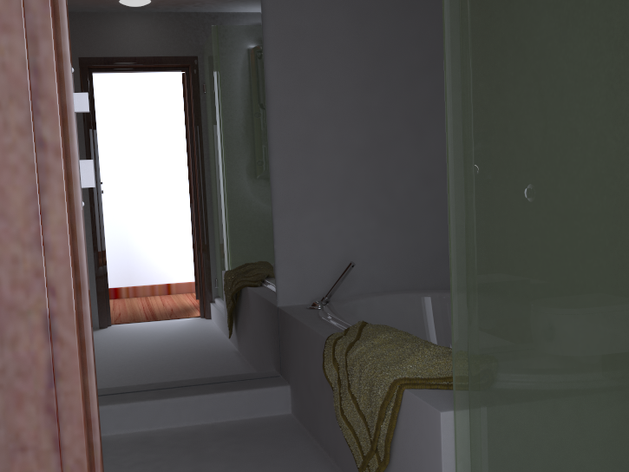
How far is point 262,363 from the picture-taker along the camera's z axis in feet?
11.4

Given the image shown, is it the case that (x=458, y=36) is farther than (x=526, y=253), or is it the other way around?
(x=458, y=36)

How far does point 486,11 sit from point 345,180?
197cm

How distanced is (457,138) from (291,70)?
1.84 meters

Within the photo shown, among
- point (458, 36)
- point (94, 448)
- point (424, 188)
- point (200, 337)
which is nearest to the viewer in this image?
point (94, 448)

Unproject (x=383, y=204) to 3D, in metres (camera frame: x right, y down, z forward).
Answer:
(0.32, -0.15, 3.63)

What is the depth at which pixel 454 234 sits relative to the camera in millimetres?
1772

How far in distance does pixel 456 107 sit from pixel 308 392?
1620 mm

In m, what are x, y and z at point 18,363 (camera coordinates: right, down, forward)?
(-0.26, 0.11, 0.68)

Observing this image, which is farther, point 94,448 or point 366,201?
point 366,201

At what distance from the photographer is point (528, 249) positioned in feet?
4.95

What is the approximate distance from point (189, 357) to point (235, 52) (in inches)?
53.6

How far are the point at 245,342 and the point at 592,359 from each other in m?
2.29

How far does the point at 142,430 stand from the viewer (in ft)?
10.5

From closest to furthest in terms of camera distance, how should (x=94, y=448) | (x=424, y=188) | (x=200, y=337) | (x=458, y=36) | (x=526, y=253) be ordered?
(x=94, y=448)
(x=526, y=253)
(x=458, y=36)
(x=200, y=337)
(x=424, y=188)

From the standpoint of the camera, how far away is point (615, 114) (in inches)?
48.8

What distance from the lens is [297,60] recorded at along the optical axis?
11.4 ft

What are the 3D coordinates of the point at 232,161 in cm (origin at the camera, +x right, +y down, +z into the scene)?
(-36, -33, 341)

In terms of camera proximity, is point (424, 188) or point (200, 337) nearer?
point (200, 337)

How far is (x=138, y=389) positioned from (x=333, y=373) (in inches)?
47.7

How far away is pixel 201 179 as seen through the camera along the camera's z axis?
3373 mm

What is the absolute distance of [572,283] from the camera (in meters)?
1.38

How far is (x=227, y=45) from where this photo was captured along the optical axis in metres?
3.37
